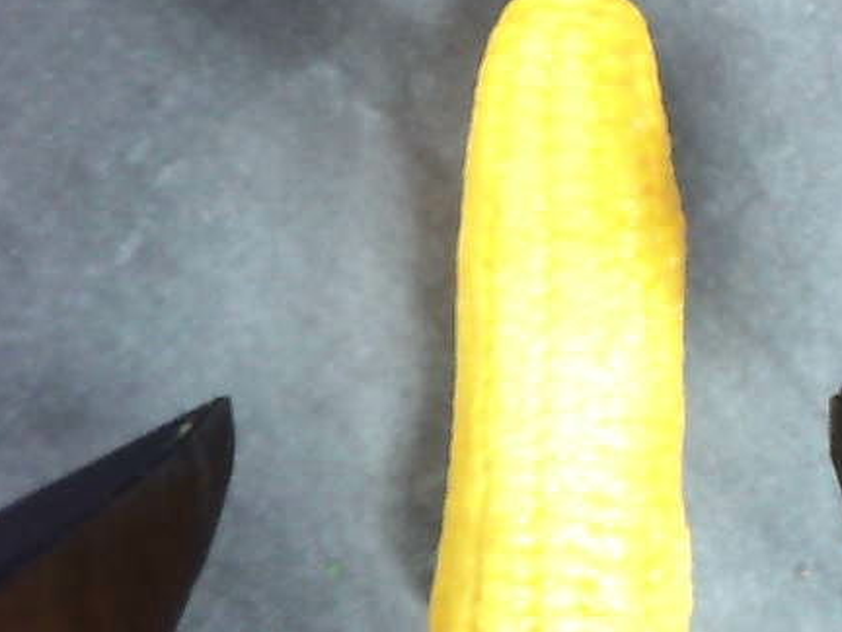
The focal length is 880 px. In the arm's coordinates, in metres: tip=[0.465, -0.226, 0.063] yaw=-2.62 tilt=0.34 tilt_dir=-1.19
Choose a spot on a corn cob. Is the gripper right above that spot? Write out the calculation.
Corn cob: at (570, 361)
Spot straight below the gripper: (530, 402)
Gap right in the picture ≈ 0.006 m
Gap up in the picture ≈ 0.007 m
Picture right, in the arm's axes = (cos(yaw), sin(yaw)) = (cos(-2.62), sin(-2.62)) = (-0.867, -0.498)
Picture up, in the arm's axes = (-sin(yaw), cos(yaw)) = (0.498, -0.867)
Move = gap right × picture right + gap up × picture up = 0.006 × (-0.867, -0.498) + 0.007 × (0.498, -0.867) = (-0.002, -0.009) m
New position = tip + move = (0.465, -0.226) + (-0.002, -0.009) = (0.463, -0.235) m
Distance to move = √((-0.002)² + (-0.009)²) = 0.009 m
Lined up (within 0.02 m)? 0.009 < 0.02, so yes
